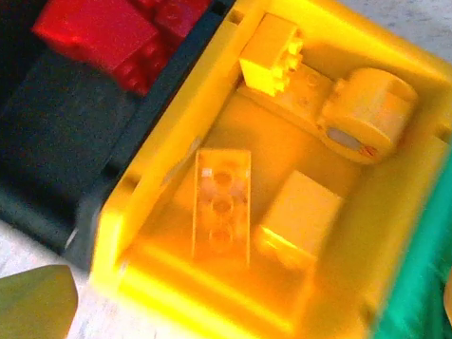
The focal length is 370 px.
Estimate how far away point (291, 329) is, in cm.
19.3
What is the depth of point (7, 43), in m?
0.208
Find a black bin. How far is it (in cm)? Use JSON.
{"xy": [46, 133], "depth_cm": 22.9}
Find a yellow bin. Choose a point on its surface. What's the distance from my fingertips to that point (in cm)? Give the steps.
Where the fingertips would meet: pixel (260, 284), depth ≈ 9.3 cm
Yellow bin: pixel (271, 313), depth ≈ 19.6 cm
Ahead = object depth - fingertip depth = 19.6 - 9.3 = 10.3 cm
Right of the fingertips ≈ 0.7 cm
Down from the fingertips ≈ 5.4 cm
Total distance = √(ahead² + right² + down²) = √(10.3² + 0.7² + 5.4²) = 11.7 cm
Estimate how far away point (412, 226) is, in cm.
16.2
